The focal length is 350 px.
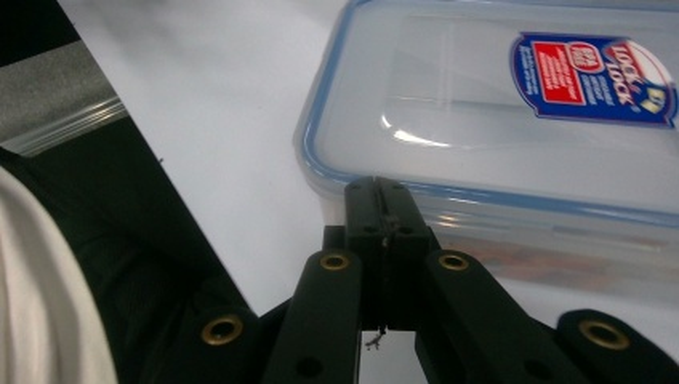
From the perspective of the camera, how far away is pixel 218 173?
0.200 metres

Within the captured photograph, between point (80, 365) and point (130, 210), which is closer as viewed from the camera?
point (80, 365)

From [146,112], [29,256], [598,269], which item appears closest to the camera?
[598,269]

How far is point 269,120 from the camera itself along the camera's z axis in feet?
0.728

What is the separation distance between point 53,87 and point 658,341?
1.594 metres

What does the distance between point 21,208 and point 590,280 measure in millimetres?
331

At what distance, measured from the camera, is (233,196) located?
19.1 centimetres

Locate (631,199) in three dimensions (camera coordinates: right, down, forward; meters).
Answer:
(0.145, 0.004, 0.171)

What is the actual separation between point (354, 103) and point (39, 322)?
0.676 feet

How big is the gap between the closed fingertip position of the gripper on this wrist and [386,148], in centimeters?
9.2

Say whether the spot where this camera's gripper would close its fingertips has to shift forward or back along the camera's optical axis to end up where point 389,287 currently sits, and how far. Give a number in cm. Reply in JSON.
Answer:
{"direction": "back", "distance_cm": 3.4}

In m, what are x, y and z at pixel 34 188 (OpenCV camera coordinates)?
(-0.228, -0.003, 0.258)

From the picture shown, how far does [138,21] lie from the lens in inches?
11.61

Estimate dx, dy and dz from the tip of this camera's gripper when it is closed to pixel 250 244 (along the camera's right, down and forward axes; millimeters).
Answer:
(-53, 20, 62)

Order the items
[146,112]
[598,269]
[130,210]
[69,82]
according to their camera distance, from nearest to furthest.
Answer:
[598,269]
[146,112]
[130,210]
[69,82]

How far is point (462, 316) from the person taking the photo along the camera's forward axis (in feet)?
0.186

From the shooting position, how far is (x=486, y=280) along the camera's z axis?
66mm

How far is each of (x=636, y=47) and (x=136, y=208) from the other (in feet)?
1.225

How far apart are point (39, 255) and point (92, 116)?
1189 mm

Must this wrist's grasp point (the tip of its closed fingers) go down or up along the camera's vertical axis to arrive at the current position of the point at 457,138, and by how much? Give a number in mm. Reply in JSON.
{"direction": "up", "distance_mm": 37}

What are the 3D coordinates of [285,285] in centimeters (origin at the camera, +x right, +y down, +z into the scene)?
(-2.5, 4.4, 16.1)

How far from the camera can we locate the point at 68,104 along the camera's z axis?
3.842 ft

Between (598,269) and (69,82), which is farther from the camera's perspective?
(69,82)

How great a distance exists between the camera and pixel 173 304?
0.233m

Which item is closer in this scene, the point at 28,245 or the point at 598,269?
the point at 598,269

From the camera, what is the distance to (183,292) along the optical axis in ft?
0.802

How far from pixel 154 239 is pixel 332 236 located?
225 mm
